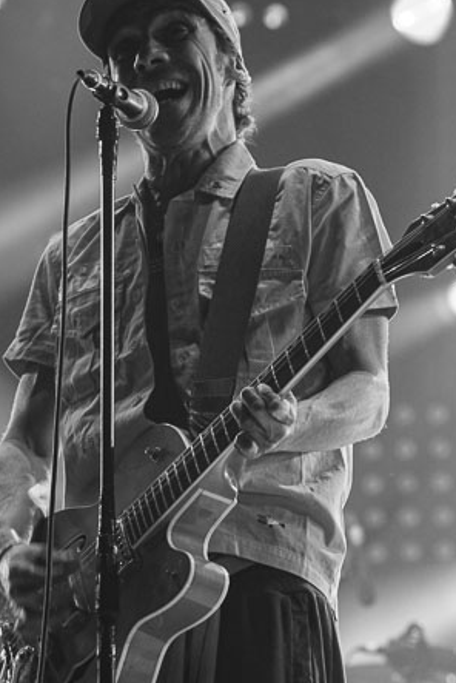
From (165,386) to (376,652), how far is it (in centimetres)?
291

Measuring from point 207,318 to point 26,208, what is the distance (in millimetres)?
3877

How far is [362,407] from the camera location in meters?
2.42

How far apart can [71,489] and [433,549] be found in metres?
3.72

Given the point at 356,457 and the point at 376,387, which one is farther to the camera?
the point at 356,457

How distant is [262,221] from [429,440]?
370 cm

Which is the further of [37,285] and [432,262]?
[37,285]

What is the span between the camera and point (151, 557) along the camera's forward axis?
7.68ft

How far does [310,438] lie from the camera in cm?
234

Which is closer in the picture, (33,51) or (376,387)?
(376,387)

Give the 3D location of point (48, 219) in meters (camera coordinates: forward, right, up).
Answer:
(6.32, -0.82, 0.56)

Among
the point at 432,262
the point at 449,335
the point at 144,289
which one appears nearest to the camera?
the point at 432,262

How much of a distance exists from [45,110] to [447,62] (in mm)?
1904

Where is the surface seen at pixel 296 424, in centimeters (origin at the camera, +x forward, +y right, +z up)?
(230, 12, -14)

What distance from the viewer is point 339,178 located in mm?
2717

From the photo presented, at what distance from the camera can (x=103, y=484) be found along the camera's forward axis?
6.76ft

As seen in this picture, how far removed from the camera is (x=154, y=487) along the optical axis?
93.6 inches

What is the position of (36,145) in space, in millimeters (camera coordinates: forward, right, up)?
(6422, -894, 912)

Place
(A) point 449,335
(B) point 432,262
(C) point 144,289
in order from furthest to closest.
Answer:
(A) point 449,335 > (C) point 144,289 > (B) point 432,262

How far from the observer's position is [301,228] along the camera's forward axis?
2659mm

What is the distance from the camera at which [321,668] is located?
89.7 inches

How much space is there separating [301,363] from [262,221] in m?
0.46

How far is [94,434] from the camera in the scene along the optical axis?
2.66m
